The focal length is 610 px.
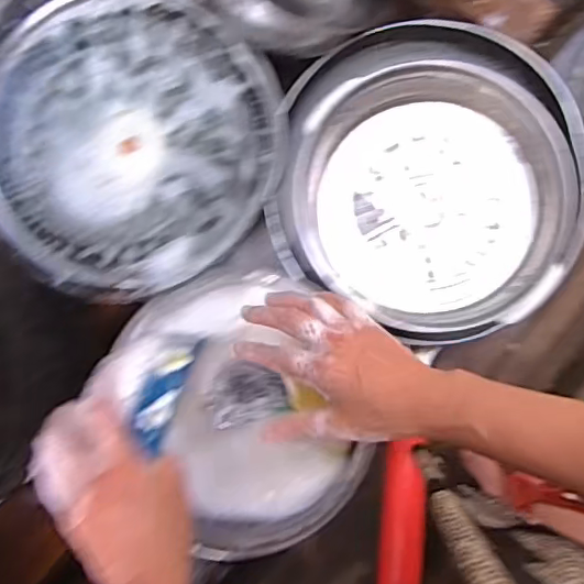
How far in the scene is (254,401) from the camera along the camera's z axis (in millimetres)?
534

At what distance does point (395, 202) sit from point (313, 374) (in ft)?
0.740

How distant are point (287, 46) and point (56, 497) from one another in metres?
0.371

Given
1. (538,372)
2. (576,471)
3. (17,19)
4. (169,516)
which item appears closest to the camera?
(576,471)

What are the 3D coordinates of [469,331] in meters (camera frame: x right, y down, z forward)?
(0.149, 0.029, 0.505)

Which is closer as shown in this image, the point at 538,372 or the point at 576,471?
the point at 576,471

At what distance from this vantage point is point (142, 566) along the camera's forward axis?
414 millimetres

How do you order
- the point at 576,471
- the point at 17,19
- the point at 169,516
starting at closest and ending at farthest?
the point at 576,471, the point at 169,516, the point at 17,19

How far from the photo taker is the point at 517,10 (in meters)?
0.537

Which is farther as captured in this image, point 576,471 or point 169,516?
point 169,516

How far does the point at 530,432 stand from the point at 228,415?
25.4 centimetres

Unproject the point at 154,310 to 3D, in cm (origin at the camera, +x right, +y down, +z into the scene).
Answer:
(-11.2, 1.1, 53.3)

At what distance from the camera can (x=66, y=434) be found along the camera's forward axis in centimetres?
43.2

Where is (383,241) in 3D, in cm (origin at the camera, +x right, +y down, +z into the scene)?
(9.0, -5.2, 57.9)

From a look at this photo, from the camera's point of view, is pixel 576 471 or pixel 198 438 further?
pixel 198 438

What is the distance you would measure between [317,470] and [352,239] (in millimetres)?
209

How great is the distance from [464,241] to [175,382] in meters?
0.294

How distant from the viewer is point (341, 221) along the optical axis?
0.579 m

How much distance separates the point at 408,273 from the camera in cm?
57.2

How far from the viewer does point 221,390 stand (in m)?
0.540

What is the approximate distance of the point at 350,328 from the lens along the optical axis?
44.6cm

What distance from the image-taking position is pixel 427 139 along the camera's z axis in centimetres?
57.6

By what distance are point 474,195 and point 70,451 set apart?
1.307ft
